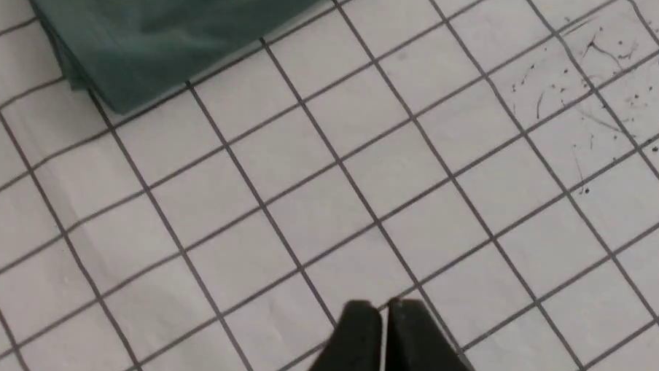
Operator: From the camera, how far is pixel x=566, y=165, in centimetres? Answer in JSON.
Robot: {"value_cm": 35.0}
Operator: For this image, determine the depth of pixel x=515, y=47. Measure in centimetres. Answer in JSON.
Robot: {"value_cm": 36.3}
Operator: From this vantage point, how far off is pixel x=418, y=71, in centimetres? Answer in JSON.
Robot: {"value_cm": 36.4}
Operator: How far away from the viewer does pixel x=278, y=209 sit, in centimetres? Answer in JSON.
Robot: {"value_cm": 35.3}
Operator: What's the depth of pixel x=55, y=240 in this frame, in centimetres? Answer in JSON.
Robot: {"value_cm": 35.5}
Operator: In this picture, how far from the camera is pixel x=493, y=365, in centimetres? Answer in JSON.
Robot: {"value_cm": 33.2}
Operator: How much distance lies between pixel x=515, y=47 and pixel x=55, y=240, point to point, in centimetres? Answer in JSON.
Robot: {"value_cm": 26.9}
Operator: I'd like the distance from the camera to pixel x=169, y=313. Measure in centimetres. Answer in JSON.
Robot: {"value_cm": 34.4}
